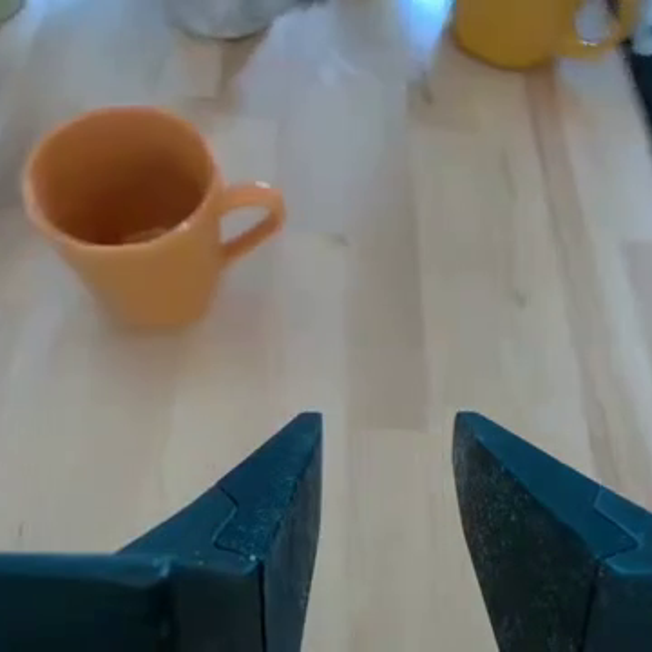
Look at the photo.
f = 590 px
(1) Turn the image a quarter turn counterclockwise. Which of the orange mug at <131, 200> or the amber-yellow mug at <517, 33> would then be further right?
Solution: the orange mug
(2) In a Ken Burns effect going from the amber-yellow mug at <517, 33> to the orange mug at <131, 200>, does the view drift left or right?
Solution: left
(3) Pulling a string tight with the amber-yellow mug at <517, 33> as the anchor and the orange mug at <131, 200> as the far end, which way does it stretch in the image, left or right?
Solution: left
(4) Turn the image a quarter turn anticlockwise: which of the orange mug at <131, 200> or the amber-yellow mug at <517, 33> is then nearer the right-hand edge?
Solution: the orange mug
